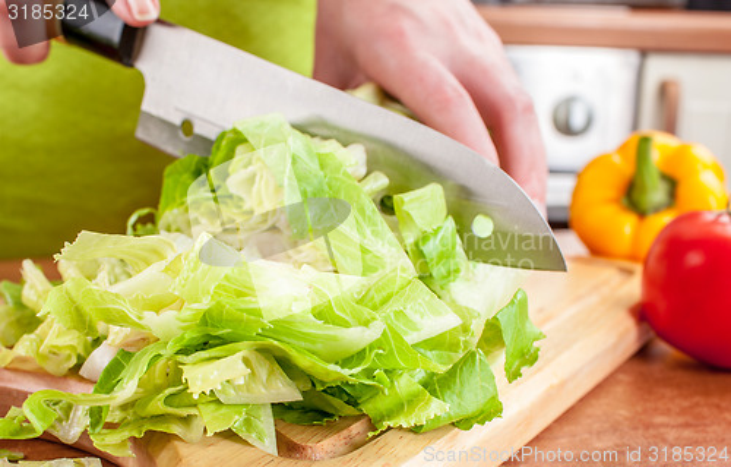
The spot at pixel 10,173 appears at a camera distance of 675mm.
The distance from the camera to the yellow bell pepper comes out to 657mm.
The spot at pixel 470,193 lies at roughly 500mm from the camera.
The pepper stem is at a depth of 654mm.
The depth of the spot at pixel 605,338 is 520mm.
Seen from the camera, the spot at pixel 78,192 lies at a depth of 683mm.
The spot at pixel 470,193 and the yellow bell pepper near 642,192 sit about 189mm from each other.
